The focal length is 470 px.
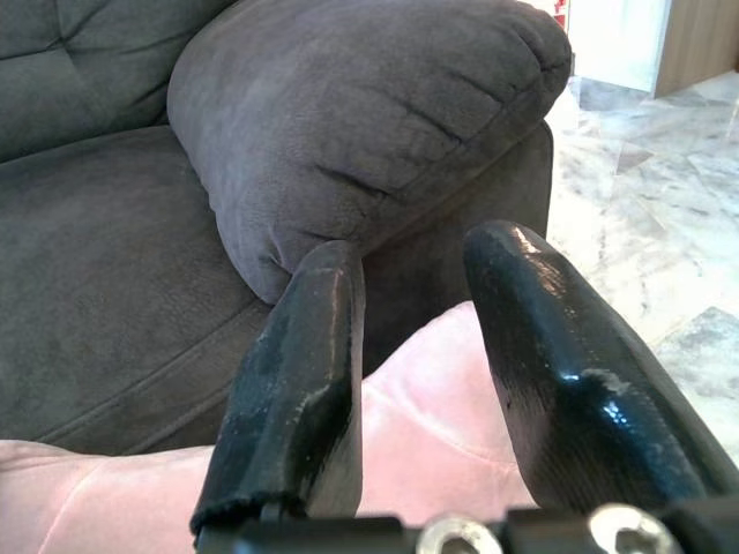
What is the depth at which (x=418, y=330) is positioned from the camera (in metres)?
0.374

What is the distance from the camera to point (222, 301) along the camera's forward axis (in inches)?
12.98

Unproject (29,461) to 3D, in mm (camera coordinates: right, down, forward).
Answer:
(-182, 106, 251)

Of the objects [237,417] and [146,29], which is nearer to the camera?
[237,417]

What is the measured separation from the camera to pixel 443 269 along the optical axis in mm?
368

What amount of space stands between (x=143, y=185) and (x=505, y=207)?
332 mm

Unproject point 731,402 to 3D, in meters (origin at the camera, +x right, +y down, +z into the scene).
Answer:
(0.504, 0.190, 0.640)

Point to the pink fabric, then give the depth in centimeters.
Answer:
[439,439], 33.6 centimeters

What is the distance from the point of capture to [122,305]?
331 millimetres

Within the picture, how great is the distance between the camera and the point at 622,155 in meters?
1.203

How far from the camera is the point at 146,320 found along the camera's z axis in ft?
1.065

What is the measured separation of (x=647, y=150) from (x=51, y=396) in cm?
134.7

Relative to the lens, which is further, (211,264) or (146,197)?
(146,197)

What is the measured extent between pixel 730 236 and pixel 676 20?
79.4 cm

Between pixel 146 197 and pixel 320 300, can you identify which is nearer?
pixel 320 300

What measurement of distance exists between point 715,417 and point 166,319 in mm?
703

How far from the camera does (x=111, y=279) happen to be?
1.129ft

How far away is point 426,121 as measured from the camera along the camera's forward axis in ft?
0.871
